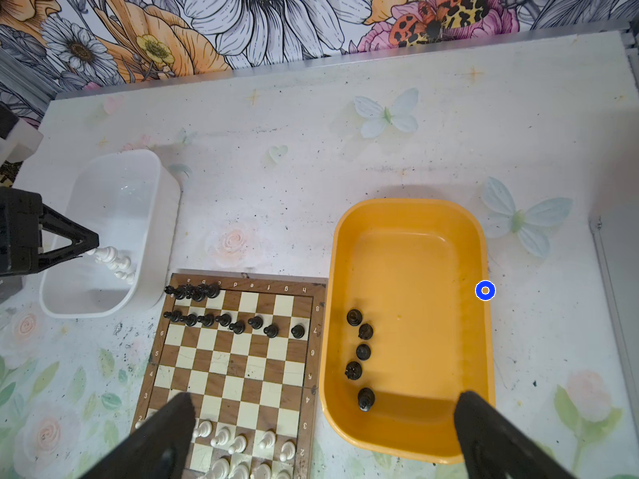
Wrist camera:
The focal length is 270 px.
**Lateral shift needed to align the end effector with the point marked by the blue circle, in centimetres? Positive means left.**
-16.3

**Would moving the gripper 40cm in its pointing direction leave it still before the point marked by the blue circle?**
no

